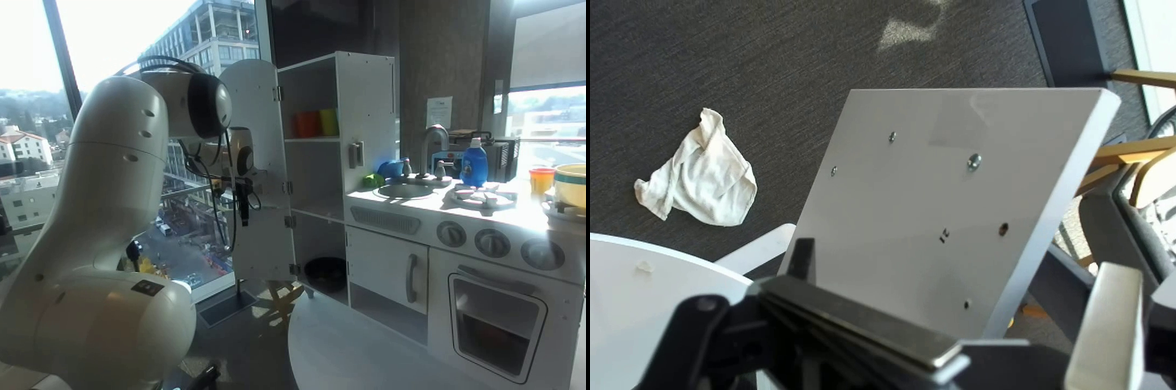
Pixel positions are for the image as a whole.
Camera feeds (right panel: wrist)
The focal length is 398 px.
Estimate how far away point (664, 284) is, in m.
0.455
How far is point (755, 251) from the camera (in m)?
1.256
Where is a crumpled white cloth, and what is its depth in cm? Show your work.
Position in the image: (703, 173)
Opposite edges: (674, 154), (743, 219)
Apparent size = sqrt((743 - 674)**2 + (219 - 154)**2) = 95 px
Real size ~ 27.2 cm
Distance from the camera = focal length * real size / apparent size = 398 * 27.2 / 95 = 114.0 cm
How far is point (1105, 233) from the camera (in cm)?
88.0
